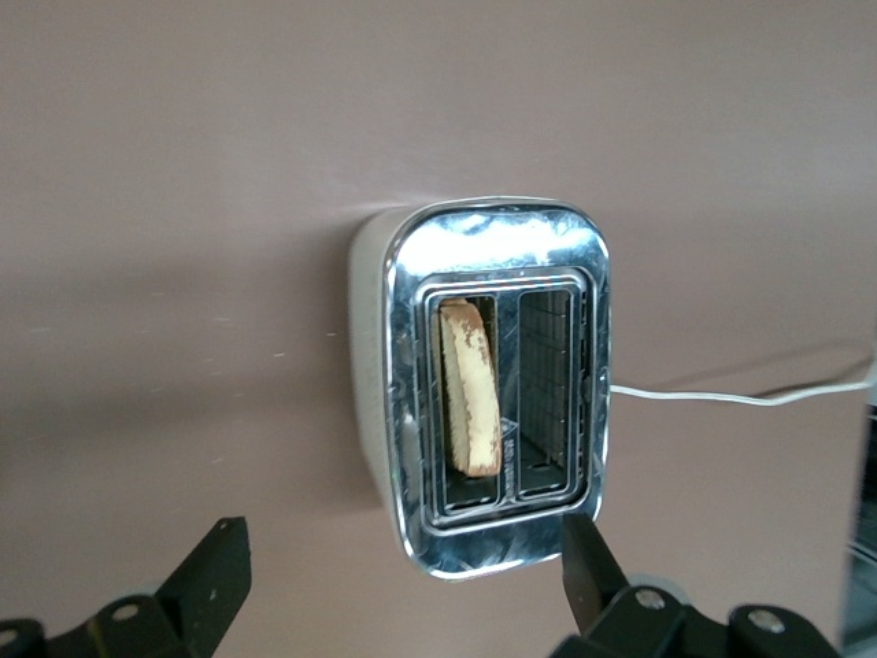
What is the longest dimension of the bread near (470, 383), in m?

Somewhere around 0.104 metres.

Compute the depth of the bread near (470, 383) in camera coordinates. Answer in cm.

It's roughly 30.0 centimetres from the lens.

